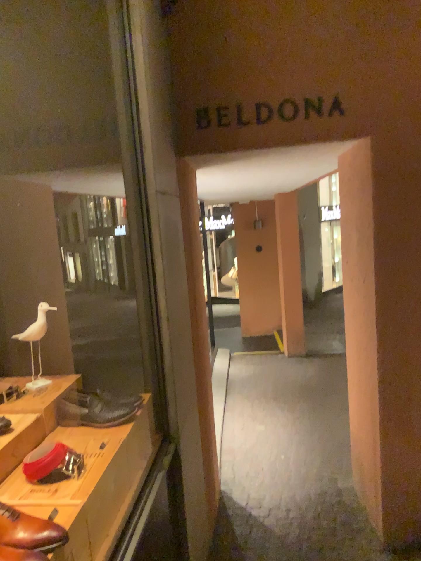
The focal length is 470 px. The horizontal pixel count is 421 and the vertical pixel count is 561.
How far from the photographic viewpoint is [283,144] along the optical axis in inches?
90.2

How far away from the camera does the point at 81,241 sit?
72.0 inches

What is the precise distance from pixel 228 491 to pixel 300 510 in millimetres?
510

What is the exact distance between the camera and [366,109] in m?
2.19

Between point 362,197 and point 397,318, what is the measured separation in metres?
0.69

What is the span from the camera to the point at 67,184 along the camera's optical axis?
71.1 inches

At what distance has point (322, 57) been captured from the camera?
2.18m

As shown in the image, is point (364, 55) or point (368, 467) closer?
point (364, 55)

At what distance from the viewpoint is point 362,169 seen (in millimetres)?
2484

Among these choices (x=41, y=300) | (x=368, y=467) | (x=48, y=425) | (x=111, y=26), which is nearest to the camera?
(x=48, y=425)

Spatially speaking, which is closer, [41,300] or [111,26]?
[111,26]

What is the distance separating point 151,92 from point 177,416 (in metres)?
1.34

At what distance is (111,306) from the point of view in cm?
185

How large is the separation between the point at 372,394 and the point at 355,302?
1.87 ft

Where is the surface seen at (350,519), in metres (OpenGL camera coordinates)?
(0.82, -1.42, -2.70)

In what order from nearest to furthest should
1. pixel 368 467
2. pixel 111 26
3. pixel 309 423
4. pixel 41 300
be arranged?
pixel 111 26, pixel 41 300, pixel 368 467, pixel 309 423

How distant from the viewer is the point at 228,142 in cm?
227

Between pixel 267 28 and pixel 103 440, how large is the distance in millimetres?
1910

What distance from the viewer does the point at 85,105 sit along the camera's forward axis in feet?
5.76

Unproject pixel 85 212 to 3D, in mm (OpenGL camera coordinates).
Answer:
(-482, 240, -1813)

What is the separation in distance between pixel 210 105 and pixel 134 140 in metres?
0.64

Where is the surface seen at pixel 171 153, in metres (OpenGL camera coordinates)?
(-0.18, 0.56, -2.17)

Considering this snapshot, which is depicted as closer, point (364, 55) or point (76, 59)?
point (76, 59)
